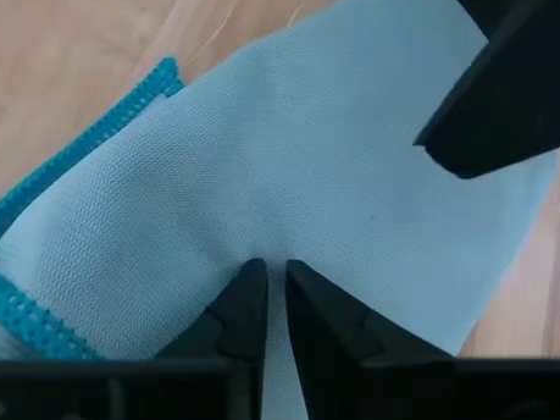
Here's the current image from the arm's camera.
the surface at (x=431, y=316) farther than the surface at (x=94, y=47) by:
44 mm.
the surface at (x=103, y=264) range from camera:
88 mm.
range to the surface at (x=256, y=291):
84 mm.
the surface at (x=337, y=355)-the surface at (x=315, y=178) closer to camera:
The surface at (x=337, y=355).
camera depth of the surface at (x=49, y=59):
87 mm.
